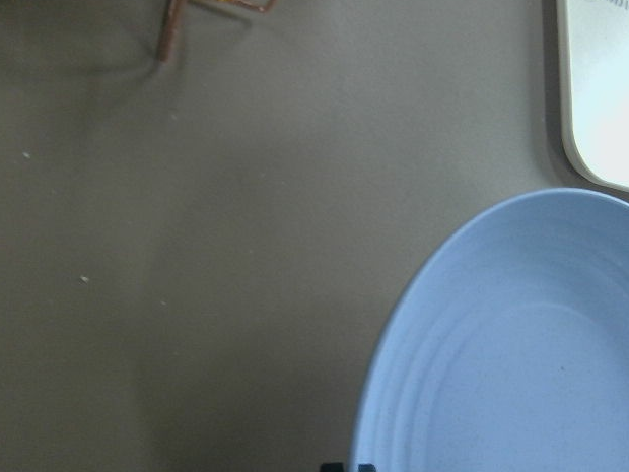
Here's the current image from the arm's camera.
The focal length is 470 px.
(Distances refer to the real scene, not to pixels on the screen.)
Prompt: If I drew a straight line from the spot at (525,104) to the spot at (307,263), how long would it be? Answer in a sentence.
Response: I get 203 millimeters.

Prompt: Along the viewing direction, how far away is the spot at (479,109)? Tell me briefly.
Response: Roughly 310 millimeters from the viewpoint.

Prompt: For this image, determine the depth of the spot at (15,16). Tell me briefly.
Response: About 201 millimeters.

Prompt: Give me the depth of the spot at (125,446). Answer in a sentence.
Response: That's 194 millimeters.

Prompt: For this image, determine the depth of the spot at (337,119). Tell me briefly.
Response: Roughly 263 millimeters from the viewpoint.

